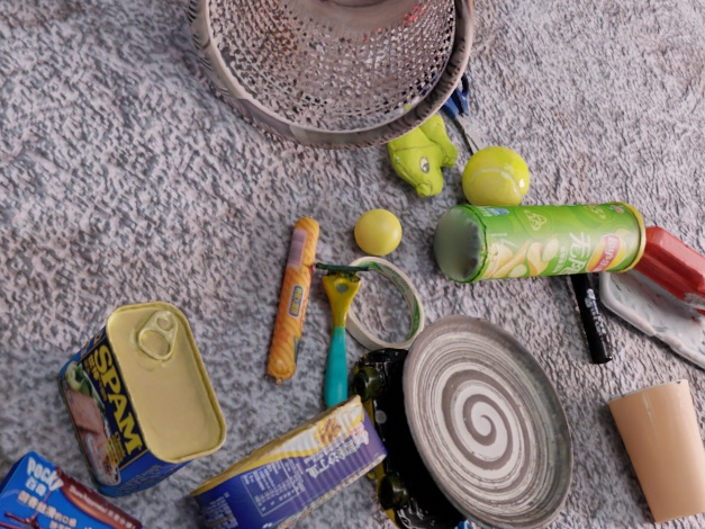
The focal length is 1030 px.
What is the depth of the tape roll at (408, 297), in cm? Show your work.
Edge pixels: (372, 255), (372, 350)
True span across the view: about 7.9 cm
Apparent span = 350 - 255 = 95 px
Depth = focal length * true span / apparent span = 1030 * 7.9 / 95 = 85.7 cm
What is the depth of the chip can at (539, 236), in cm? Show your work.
Edge pixels: (433, 243), (646, 240)
True span across the view: about 20.1 cm
Apparent span = sqrt((646 - 433)^2 + (243 - 240)^2) = 213 px
Depth = focal length * true span / apparent span = 1030 * 20.1 / 213 = 97.2 cm
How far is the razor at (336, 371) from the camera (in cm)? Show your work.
Edge pixels: (344, 266), (325, 407)
True span across the view: about 11.1 cm
Apparent span = sqrt((344 - 325)^2 + (407 - 266)^2) = 142 px
Depth = focal length * true span / apparent span = 1030 * 11.1 / 142 = 80.5 cm
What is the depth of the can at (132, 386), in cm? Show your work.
Edge pixels: (111, 313), (171, 475)
True span across the view: about 10.8 cm
Apparent span = sqrt((171 - 111)^2 + (475 - 313)^2) = 173 px
Depth = focal length * true span / apparent span = 1030 * 10.8 / 173 = 64.3 cm
